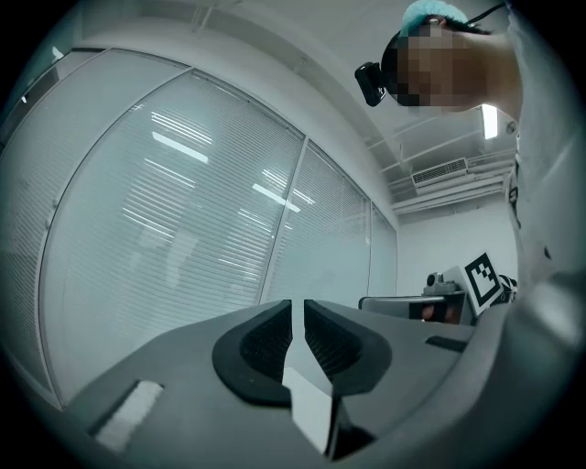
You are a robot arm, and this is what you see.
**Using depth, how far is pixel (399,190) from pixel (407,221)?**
0.62 m

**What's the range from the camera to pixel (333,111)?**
1.46 m

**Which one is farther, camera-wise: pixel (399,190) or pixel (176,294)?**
Pixel (399,190)

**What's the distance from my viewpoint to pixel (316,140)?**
1.09 m

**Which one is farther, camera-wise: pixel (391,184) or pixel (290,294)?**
Pixel (391,184)

